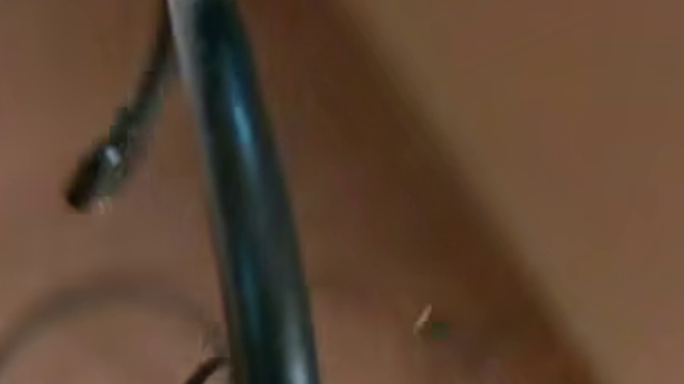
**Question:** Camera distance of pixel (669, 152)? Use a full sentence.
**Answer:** From where the picture was taken, pixel (669, 152) is about 48.8 centimeters away.

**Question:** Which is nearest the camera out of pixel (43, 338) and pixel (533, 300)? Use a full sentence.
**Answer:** In this photo, of pixel (43, 338) and pixel (533, 300), the one closer to the camera is pixel (43, 338).

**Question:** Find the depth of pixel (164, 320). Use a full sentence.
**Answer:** Relative to the camera, pixel (164, 320) sits at a depth of 44.7 centimeters.

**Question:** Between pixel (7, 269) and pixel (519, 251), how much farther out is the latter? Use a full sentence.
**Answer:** The extra depth of pixel (519, 251) over pixel (7, 269) is 17.1 centimeters.

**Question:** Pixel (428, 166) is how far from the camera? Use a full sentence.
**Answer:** Relative to the camera, pixel (428, 166) sits at a depth of 58.5 centimeters.

